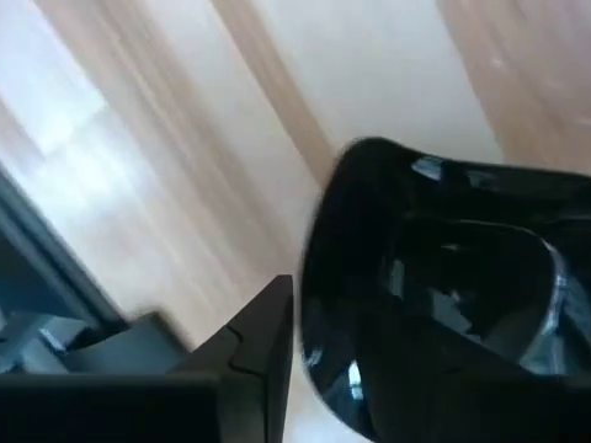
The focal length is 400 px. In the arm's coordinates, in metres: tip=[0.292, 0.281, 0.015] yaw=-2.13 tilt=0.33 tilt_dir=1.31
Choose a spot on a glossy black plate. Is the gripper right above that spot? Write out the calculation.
Glossy black plate: pixel (480, 295)
Where the gripper would land: (322, 293)
Gap right in the image ≈ 0.041 m
Gap up in the image ≈ 0.001 m
Image right, in the arm's axes = (cos(yaw), sin(yaw)) = (cos(-2.13), sin(-2.13)) = (-0.531, -0.848)
Image up, in the arm's axes = (-sin(yaw), cos(yaw)) = (0.848, -0.531)
Move = gap right × image right + gap up × image up = 0.041 × (-0.531, -0.848) + 0.001 × (0.848, -0.531) = (-0.021, -0.035) m
Target = tip + move = (0.292, 0.281) + (-0.021, -0.035) = (0.271, 0.246) m
Distance to move = √((-0.021)² + (-0.035)²) = 0.041 m
Lined up (within 0.02 m)? 0.041 ≥ 0.02, so no
